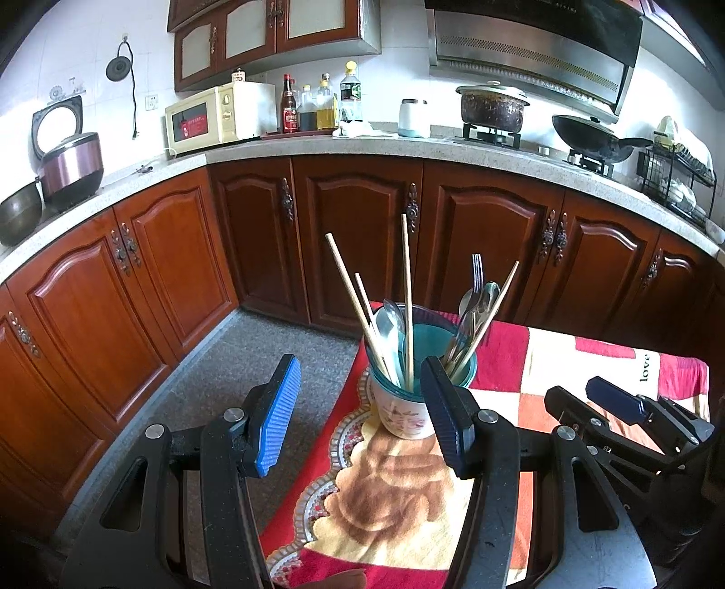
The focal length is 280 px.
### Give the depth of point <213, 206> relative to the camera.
Its depth is about 97.2 cm.

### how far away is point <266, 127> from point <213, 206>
That's roughly 48.7 cm.

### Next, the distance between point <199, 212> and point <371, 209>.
roughly 66.2 cm

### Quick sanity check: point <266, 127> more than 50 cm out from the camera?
Yes.

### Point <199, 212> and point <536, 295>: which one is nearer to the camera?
It's point <536, 295>.

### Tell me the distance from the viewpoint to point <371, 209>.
The camera is 79.1 cm from point <371, 209>.

